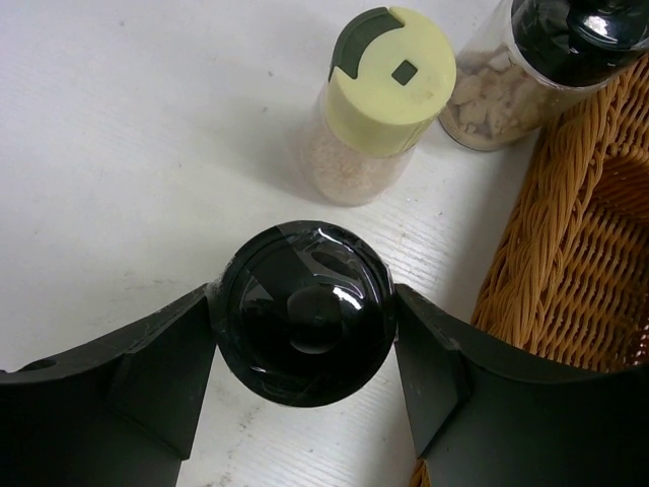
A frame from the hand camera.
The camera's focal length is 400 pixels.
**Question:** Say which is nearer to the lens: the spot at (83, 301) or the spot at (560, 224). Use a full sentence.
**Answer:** Between the spot at (83, 301) and the spot at (560, 224), the one that comes first in depth is the spot at (560, 224).

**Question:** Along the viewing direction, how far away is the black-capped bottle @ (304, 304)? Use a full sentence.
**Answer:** The black-capped bottle @ (304, 304) appears at a camera distance of 0.114 metres.

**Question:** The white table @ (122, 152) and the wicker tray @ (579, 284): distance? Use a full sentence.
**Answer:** The segment joining the white table @ (122, 152) and the wicker tray @ (579, 284) has a length of 0.298 metres.

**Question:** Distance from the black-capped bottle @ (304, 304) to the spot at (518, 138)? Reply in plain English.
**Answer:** Straight-line distance, the spot at (518, 138) to the black-capped bottle @ (304, 304): 0.193 metres.

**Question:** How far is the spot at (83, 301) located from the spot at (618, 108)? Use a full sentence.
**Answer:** The distance of the spot at (83, 301) from the spot at (618, 108) is about 0.311 metres.

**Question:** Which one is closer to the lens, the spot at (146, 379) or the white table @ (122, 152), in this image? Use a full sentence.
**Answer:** Between the spot at (146, 379) and the white table @ (122, 152), the one more in the foreground is the spot at (146, 379).

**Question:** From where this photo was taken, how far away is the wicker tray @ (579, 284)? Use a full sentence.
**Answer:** The camera sees the wicker tray @ (579, 284) at a depth of 0.249 metres.

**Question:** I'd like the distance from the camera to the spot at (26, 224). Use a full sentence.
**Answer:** The range from the camera to the spot at (26, 224) is 0.231 metres.

